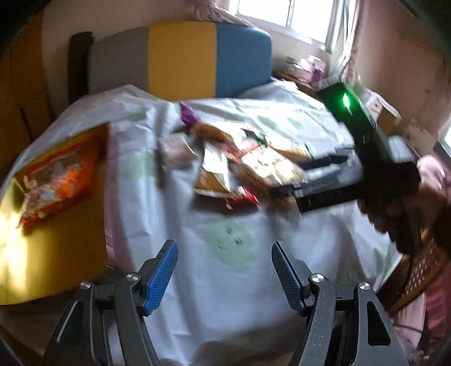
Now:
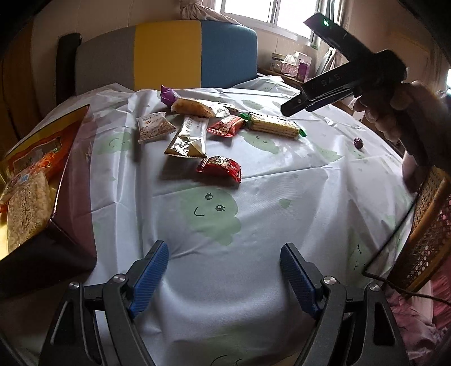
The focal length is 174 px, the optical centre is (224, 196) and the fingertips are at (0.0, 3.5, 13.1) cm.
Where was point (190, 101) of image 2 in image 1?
[210, 126]
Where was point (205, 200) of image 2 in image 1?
[226, 234]
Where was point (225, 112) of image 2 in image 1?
[242, 136]
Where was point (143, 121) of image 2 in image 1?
[166, 145]
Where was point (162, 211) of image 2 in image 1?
[191, 242]
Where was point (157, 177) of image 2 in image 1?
[185, 210]
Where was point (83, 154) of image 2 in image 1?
[110, 178]
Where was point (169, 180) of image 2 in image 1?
[196, 213]
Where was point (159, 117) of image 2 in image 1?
[182, 143]
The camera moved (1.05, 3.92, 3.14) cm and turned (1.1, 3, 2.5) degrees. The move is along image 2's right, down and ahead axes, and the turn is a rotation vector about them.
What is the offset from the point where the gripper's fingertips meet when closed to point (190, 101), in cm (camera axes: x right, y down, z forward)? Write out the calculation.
In image 1: (210, 126)
Lens distortion: too large to triangulate
Depth ~ 23.7 cm
Right of the camera ~ -5.2 cm
Down from the camera ~ -14.8 cm
Offset = (right, down, depth) - fingertips = (-5.2, -14.8, 23.7) - (0.0, 3.5, 13.1) = (-5.2, -18.3, 10.6) cm
Between the fingers? no
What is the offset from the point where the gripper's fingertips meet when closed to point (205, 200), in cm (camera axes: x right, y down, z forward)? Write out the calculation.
In image 1: (226, 234)
Lens distortion: small
With the camera's turn undone = (226, 234) rotated by (-1.1, -3, -2.5) degrees = (219, 238)
Disparity in y = 238 - 200 = 38 px
Pixels from centre = 238 - 196 = 42 px
Depth = (focal length * move down - pixels from centre * move ahead) / disparity = (174 * 3.92 - 42 * 3.14) / 38 = (682.08 - 131.88) / 38 = 550.2 / 38 = 14.5 cm
Right of the camera = (x - centre x) * depth / focal length = (205 - 224) * 14.5 / 174 = -1.6 cm
Down from the camera = (y - centre y) * depth / focal length = (200 - 196) * 14.5 / 174 = 0.3 cm
Offset = (right, down, depth) - fingertips = (-1.6, 0.3, 14.5) - (0.0, 3.5, 13.1) = (-1.6, -3.2, 1.4) cm
Between the fingers? no
